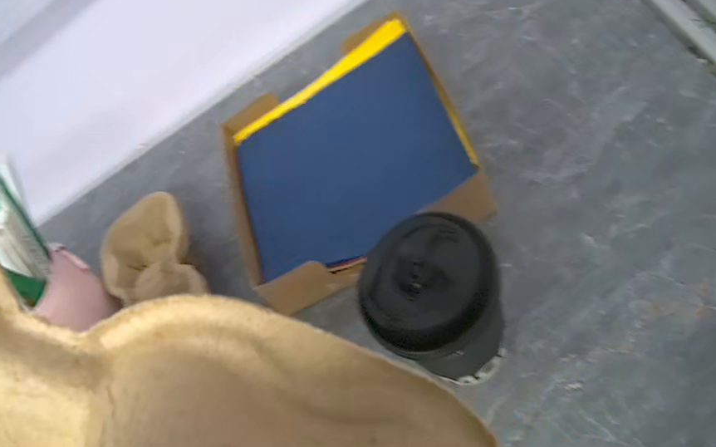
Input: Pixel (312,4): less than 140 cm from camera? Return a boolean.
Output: true
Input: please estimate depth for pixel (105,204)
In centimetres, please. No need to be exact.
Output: 71 cm
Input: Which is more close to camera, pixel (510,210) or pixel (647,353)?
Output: pixel (647,353)
